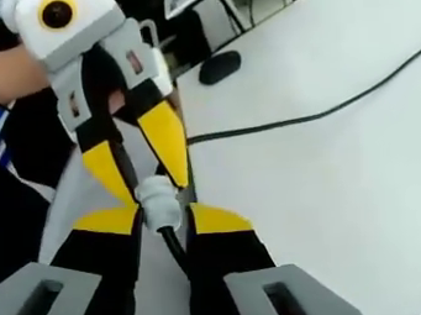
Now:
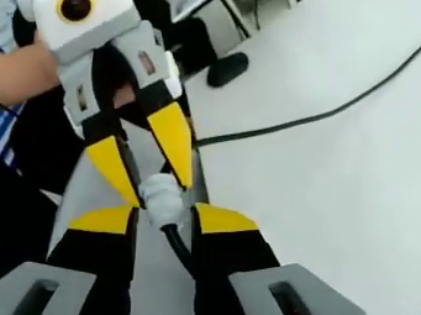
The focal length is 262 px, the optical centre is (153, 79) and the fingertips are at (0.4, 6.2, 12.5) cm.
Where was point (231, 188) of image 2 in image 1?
[224, 185]
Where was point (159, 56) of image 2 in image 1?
[147, 54]
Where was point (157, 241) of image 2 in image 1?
[154, 240]
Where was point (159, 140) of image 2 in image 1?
[152, 143]
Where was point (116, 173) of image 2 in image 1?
[111, 177]
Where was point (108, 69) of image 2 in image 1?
[97, 73]
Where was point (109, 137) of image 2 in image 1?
[103, 142]
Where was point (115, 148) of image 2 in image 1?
[109, 154]
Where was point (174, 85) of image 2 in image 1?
[163, 83]
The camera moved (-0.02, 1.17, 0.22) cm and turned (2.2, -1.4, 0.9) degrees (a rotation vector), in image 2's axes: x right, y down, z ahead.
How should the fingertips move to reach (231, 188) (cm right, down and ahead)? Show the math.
Same point in image 1: (224, 185)
Lens distortion: too large to triangulate
Depth: about 32.8 cm
Right of the camera: about 10.7 cm
Down from the camera: about 15.1 cm
From the fingertips = (right, down, depth) - fingertips = (10.7, 15.1, 32.8) - (0.4, 6.2, 12.5) = (10.3, 8.9, 20.3) cm
Between the fingers? no
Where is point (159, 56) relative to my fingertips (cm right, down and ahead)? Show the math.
Same point in image 1: (147, 54)
Lens distortion: small
Without the rotation = (147, 54) rotated by (-2.2, 1.4, -0.9) degrees = (153, 64)
Parallax in y = 64 - 56 = 8 px, too small to triangulate
Depth: about 17.7 cm
Right of the camera = (x - centre x) * depth / focal length = (159 - 153) * 17.7 / 262 = 0.4 cm
Down from the camera = (y - centre y) * depth / focal length = (56 - 79) * 17.7 / 262 = -1.6 cm
From the fingertips = (right, down, depth) - fingertips = (0.4, -1.6, 17.7) - (0.4, 6.2, 12.5) = (0.0, -7.8, 5.2) cm
Between the fingers? no
